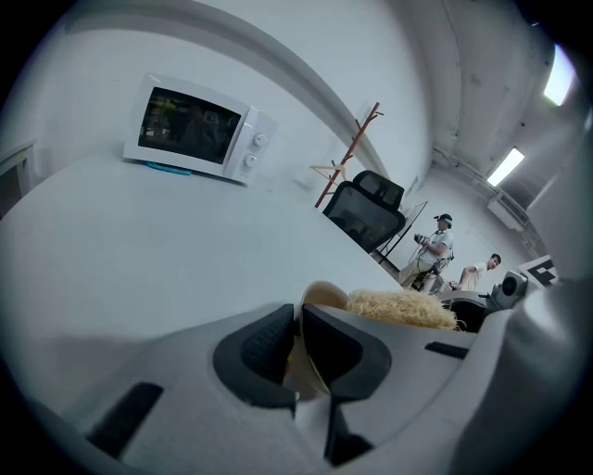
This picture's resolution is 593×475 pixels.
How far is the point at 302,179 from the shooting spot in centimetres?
117.2

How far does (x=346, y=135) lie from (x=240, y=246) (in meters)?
1.399

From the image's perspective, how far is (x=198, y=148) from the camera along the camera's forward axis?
31.8 cm

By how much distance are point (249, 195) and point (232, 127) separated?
0.215m

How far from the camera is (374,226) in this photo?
0.782m

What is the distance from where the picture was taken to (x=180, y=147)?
287 mm

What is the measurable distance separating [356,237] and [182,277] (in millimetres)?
864

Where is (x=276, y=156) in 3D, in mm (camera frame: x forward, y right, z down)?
(918, -138, -580)

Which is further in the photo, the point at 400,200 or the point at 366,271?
the point at 400,200

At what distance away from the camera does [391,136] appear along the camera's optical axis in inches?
47.93

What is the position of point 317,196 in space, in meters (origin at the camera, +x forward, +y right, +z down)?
(1.406, 0.222, -0.424)

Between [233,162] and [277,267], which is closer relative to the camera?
[277,267]

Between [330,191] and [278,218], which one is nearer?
[278,218]

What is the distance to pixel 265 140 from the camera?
0.390 metres

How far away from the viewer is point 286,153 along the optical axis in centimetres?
94.6

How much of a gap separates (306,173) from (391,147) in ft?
3.980

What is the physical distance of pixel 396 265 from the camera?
10.501ft

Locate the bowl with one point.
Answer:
[319, 297]
